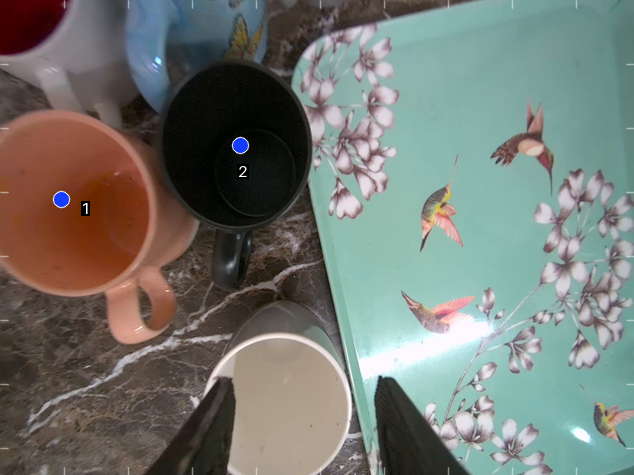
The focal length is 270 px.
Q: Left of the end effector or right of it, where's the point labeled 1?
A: left
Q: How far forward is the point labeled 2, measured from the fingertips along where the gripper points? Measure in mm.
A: 169
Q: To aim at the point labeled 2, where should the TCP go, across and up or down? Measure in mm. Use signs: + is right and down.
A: [-53, -53]
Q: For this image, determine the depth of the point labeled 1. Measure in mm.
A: 179
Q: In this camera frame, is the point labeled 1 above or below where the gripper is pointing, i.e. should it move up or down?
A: up
